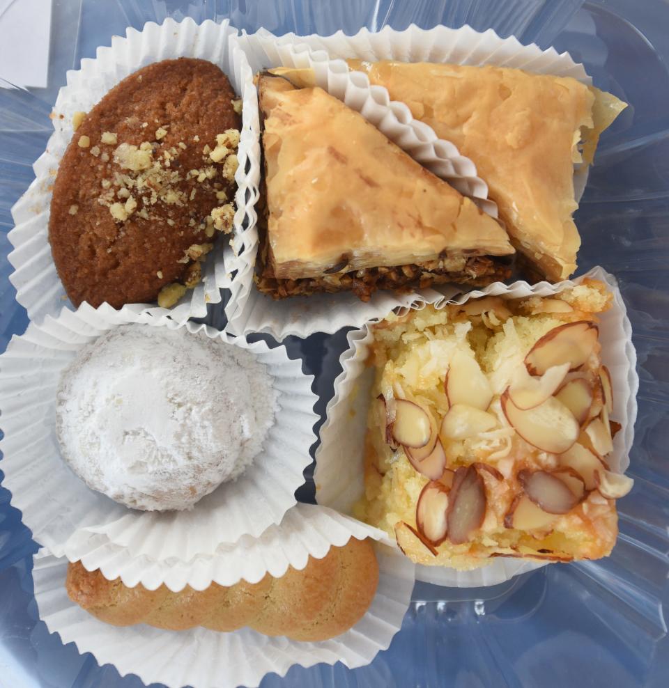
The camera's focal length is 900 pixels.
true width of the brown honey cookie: 1.6 in
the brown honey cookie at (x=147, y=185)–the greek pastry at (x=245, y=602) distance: 4.0 in
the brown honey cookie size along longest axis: 2.3 in
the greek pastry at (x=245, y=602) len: 2.9 in
